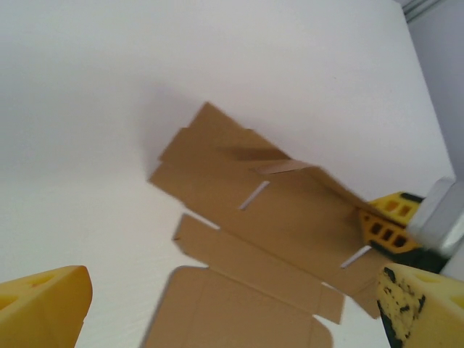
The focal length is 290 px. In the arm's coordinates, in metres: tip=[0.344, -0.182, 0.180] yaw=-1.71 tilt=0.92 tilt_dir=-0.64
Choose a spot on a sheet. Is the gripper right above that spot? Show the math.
Sheet: pixel (275, 239)
Going straight down, the gripper lands at: (125, 271)
Gap right in the picture ≈ 0.146 m
Gap up in the picture ≈ 0.032 m
Picture right, in the arm's axes = (cos(yaw), sin(yaw)) = (cos(-1.71), sin(-1.71)) = (-0.139, -0.990)
Picture up, in the arm's axes = (-sin(yaw), cos(yaw)) = (0.990, -0.139)
Move = gap right × picture right + gap up × picture up = 0.146 × (-0.139, -0.990) + 0.032 × (0.990, -0.139) = (0.011, -0.149) m
Target = tip + move = (0.344, -0.182) + (0.011, -0.149) = (0.355, -0.331) m
Length of the move = √(0.011² + (-0.149)²) = 0.149 m
Lined up (within 0.02 m)? 0.149 ≥ 0.02, so no
